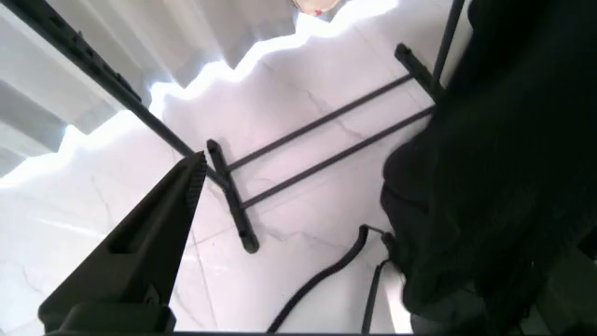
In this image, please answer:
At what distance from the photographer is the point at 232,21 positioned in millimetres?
1081

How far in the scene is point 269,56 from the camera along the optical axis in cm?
111.6

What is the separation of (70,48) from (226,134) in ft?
2.024

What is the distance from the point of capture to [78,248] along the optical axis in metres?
0.947

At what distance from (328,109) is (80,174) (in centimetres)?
88.1

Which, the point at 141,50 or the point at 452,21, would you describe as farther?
the point at 141,50

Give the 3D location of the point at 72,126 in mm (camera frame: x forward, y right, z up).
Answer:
(1116, -827, 160)

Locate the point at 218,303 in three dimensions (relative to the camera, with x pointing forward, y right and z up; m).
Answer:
(0.803, -0.203, -0.357)

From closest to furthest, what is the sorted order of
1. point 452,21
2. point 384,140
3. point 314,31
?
point 452,21 → point 384,140 → point 314,31

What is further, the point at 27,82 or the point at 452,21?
the point at 27,82

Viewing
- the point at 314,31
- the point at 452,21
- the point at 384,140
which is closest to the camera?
the point at 452,21

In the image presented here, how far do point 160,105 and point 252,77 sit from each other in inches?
13.76

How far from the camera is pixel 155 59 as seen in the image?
3.489 feet

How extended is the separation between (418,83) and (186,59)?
81.5 cm

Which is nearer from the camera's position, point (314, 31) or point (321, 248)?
point (321, 248)

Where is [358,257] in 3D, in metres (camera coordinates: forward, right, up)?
(0.789, 0.165, -0.228)

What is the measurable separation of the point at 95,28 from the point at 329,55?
746 mm

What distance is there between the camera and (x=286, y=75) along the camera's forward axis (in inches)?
42.39

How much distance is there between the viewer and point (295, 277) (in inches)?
31.31

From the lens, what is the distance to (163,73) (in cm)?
111.2

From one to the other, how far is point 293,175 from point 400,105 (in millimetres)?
412

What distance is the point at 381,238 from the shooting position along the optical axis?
79.5 cm

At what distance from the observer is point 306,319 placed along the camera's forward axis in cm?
75.0
